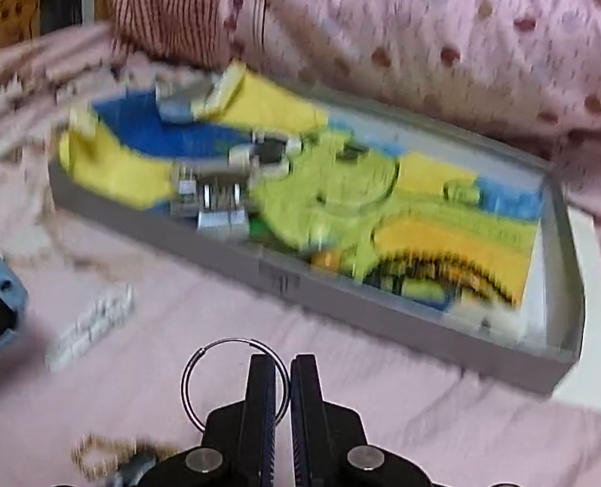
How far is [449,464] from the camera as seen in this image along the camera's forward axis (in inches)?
7.13

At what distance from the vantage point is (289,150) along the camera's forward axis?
39.7 cm

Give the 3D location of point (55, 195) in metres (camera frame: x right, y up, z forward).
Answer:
(-0.169, 0.034, 0.288)

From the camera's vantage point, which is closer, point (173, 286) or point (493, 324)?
point (493, 324)

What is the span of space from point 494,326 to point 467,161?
23.7 cm

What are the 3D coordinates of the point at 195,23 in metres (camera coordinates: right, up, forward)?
(-0.118, 0.254, 0.481)

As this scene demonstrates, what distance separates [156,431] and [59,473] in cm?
4.6

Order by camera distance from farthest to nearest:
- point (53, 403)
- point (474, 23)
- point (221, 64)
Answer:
point (221, 64) > point (474, 23) > point (53, 403)

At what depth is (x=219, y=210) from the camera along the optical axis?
11.19 inches

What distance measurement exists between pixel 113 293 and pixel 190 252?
0.162ft

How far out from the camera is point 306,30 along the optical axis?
0.417 meters

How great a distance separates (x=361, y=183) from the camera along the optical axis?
368 mm

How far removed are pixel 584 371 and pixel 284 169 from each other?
265mm

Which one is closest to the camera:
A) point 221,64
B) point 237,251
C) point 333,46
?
point 237,251

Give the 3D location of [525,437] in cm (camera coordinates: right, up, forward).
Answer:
(11.1, -9.5, 19.4)

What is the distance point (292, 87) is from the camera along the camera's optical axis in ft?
1.453

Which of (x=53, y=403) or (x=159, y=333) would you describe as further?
(x=159, y=333)

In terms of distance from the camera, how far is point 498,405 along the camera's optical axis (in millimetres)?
210

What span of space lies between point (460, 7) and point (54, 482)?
431 millimetres

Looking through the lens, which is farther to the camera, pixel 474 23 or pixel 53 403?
pixel 474 23

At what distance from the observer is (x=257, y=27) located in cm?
43.2

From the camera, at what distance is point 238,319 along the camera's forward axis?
9.34 inches
